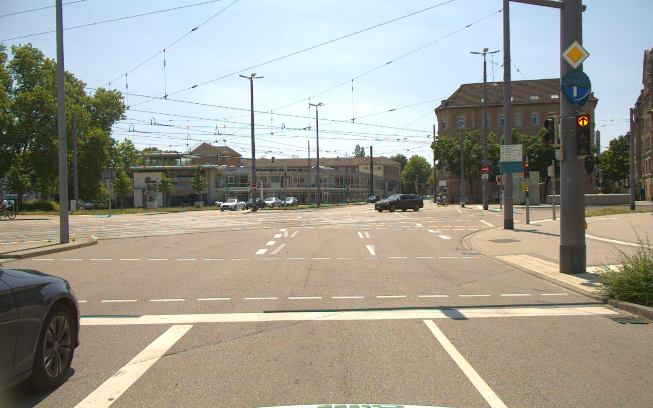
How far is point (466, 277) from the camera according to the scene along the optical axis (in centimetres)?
1099

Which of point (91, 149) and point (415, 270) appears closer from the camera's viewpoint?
point (415, 270)

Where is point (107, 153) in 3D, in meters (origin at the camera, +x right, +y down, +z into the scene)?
(-30.59, -6.11, 75.00)

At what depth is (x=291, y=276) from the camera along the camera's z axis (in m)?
11.0

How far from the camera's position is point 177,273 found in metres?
11.5

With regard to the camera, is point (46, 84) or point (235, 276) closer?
point (235, 276)

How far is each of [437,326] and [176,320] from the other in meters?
3.27

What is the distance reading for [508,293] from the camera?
909cm

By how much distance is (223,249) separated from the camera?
676 inches

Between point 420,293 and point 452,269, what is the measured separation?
11.8ft

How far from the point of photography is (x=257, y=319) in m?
7.07

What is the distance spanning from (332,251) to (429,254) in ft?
9.56

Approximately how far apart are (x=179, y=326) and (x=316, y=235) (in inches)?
620

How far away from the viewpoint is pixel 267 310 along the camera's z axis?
7675 millimetres

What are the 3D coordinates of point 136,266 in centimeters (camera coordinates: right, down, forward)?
(-453, 145, 1275)

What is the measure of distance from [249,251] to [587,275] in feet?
30.9

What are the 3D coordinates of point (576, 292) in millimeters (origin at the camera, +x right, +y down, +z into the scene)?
(4149, 1492, 9324)

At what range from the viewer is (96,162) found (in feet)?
242

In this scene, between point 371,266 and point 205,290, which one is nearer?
point 205,290

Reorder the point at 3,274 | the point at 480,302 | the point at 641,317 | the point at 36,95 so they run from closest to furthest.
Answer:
1. the point at 3,274
2. the point at 641,317
3. the point at 480,302
4. the point at 36,95

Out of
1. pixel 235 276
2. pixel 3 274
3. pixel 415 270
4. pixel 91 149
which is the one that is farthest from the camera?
pixel 91 149

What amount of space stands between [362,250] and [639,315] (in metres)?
9.77

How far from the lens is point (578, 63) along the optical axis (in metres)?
11.3
